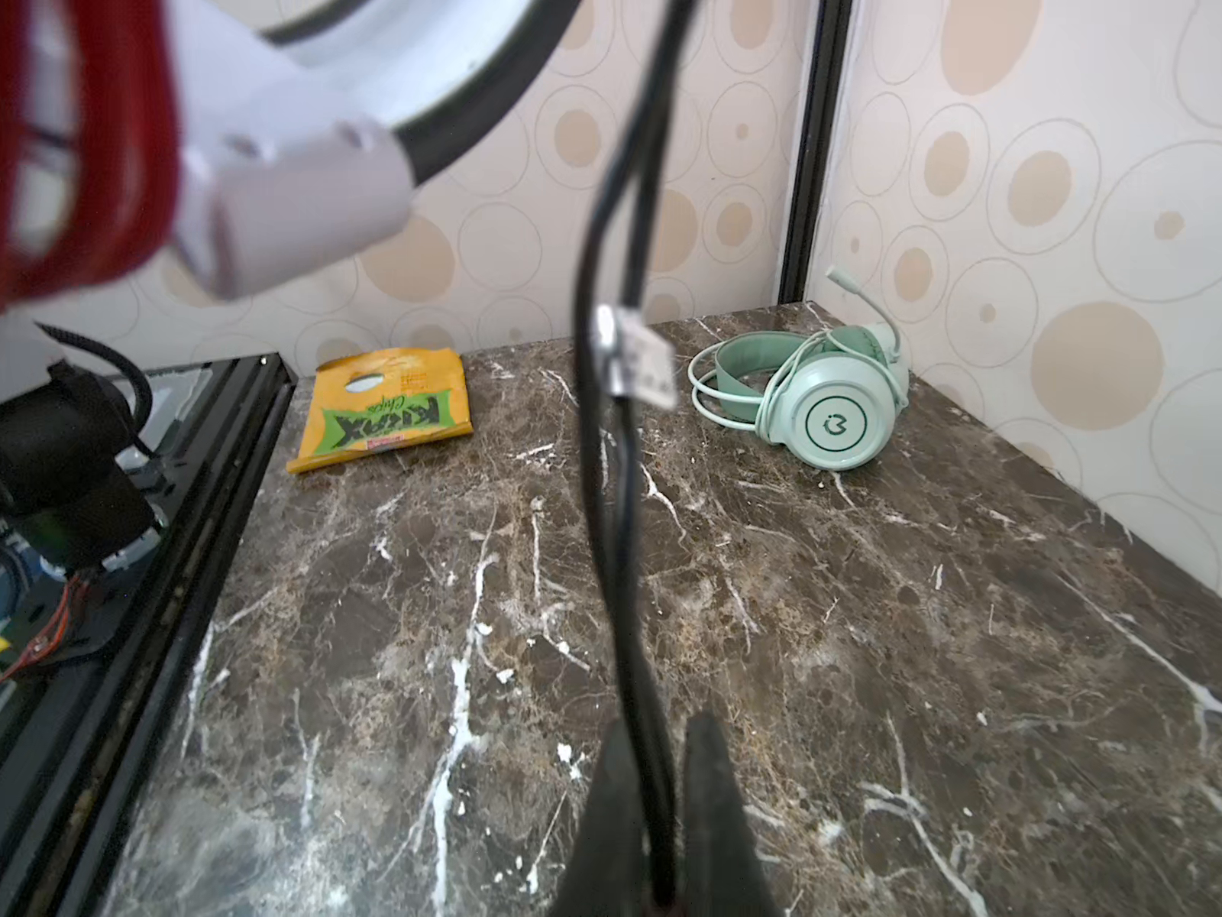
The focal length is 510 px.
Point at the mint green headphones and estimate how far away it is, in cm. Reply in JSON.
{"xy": [835, 393], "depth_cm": 43.9}
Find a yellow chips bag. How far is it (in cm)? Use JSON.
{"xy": [387, 396], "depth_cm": 54.8}
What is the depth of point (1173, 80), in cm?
36.8
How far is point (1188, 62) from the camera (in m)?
0.359
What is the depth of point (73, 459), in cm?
33.3
